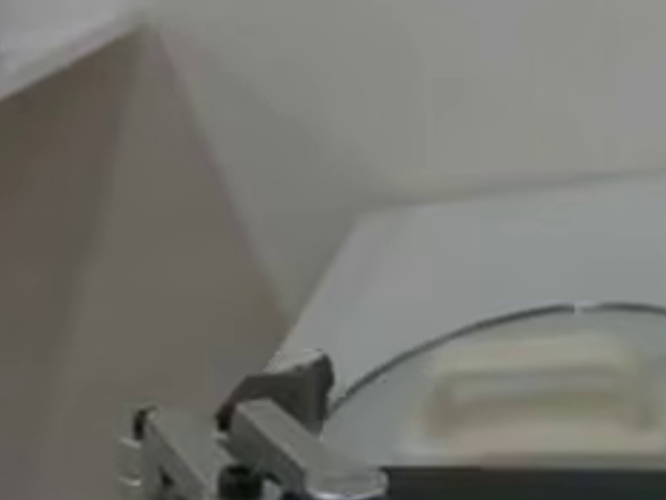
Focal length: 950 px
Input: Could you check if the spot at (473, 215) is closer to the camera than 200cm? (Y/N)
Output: Y
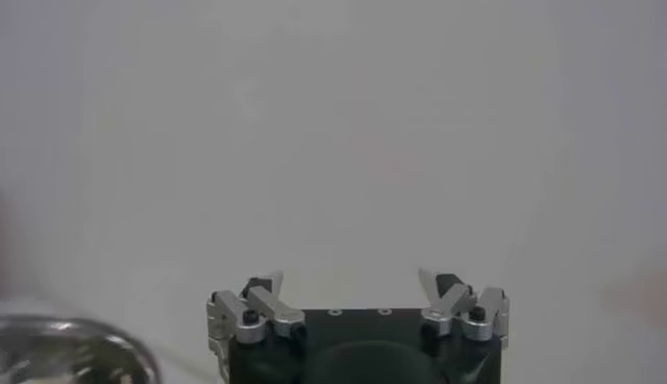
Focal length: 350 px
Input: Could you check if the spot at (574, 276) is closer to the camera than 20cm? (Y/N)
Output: N
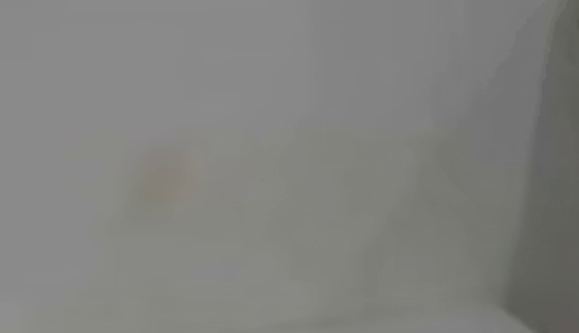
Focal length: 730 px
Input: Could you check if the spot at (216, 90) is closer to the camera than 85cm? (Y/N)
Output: Y
